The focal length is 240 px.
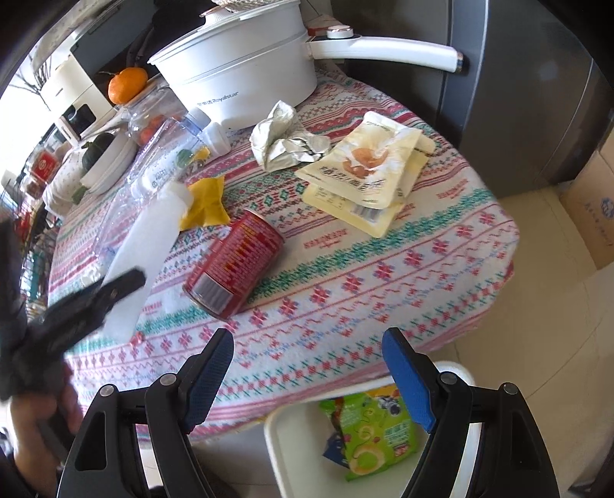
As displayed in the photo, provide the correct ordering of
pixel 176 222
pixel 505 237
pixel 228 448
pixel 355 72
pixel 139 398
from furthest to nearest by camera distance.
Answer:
pixel 355 72
pixel 228 448
pixel 176 222
pixel 505 237
pixel 139 398

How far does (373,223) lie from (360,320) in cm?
8.6

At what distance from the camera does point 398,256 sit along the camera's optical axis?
7.47 inches

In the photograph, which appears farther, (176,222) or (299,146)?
(299,146)

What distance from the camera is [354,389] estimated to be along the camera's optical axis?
205mm

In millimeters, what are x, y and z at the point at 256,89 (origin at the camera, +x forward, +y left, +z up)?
(229, 65, 228)

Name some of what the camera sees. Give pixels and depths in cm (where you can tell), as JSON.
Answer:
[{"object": "white pot", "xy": [245, 72], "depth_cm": 20.2}, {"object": "white bin", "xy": [284, 432], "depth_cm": 22.0}, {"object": "grey fridge", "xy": [518, 96]}, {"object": "green packet", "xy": [372, 432], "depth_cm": 30.6}]

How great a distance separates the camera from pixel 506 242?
150 millimetres

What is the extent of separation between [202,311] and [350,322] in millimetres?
141

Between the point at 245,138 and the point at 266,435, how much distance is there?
0.376m

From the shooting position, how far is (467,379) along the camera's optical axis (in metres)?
0.180

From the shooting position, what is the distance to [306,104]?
292mm

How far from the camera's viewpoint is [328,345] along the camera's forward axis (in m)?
0.175

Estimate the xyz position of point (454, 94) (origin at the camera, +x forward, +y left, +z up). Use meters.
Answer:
(0.232, -0.221, 0.266)

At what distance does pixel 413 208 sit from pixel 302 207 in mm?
108

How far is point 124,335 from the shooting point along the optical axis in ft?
0.538

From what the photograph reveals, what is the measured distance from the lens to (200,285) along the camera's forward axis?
0.164 m

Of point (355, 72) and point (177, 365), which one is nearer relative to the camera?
point (177, 365)
